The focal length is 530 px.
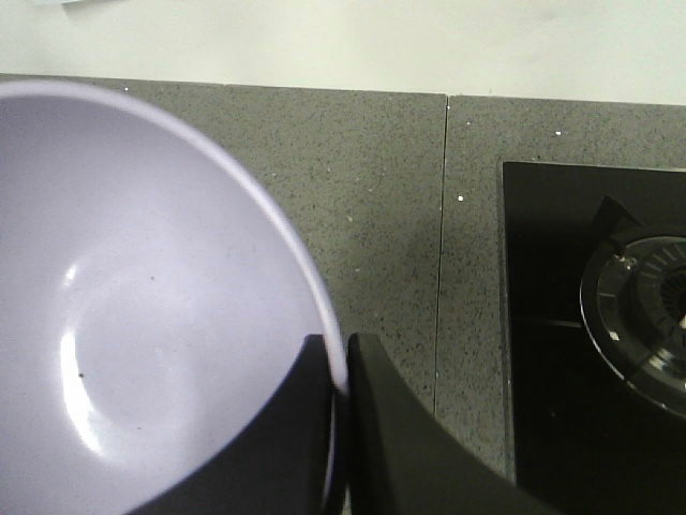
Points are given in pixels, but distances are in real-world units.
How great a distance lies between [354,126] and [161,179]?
479 millimetres

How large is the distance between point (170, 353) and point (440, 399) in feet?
1.00

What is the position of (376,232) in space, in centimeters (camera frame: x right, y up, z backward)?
(3.1, 0.8, -51.6)

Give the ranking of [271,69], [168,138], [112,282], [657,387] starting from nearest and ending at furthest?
[168,138] → [112,282] → [657,387] → [271,69]

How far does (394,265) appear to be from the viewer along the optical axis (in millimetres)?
493

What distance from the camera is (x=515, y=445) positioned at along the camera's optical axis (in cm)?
39.6

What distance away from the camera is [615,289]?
0.45 m

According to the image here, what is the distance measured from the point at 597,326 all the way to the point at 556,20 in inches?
11.84

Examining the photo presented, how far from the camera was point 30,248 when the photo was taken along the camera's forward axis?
0.492 ft

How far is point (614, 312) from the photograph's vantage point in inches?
17.28

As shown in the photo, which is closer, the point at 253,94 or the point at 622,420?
the point at 622,420

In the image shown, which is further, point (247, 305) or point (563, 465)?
point (563, 465)

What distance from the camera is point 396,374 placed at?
3.85 inches

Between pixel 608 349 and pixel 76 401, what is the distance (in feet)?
1.29

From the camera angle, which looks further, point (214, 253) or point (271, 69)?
point (271, 69)

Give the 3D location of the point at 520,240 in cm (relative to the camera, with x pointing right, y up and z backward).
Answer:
(16.3, 0.0, -49.4)

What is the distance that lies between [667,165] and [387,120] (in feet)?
0.95

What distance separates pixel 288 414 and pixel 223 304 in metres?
0.07

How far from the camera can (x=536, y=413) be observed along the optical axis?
407mm

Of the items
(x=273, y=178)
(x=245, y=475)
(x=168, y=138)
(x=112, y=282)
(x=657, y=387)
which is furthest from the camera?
(x=273, y=178)

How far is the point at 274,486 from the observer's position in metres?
0.06

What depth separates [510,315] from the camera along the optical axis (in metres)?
0.45

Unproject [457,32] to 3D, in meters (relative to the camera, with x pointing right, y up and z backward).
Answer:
(0.116, 0.216, -0.553)
